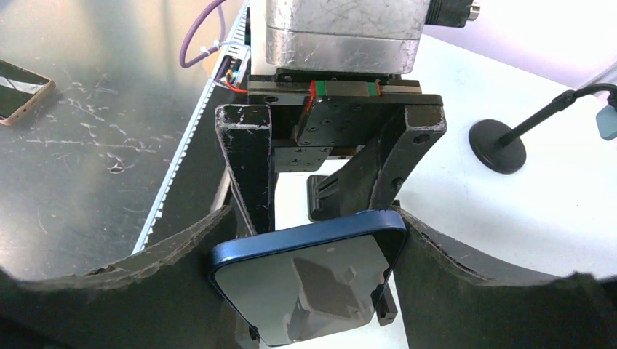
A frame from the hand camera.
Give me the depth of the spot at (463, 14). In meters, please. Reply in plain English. It's about 0.089 m away.
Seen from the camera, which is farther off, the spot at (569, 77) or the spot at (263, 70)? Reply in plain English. The spot at (569, 77) is further away.
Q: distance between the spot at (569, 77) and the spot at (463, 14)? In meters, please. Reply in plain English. It comes to 0.926 m.
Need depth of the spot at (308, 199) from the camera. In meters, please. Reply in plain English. Close to 0.437 m.
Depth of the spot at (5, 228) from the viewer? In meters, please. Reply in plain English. It's roughly 0.334 m from the lens.
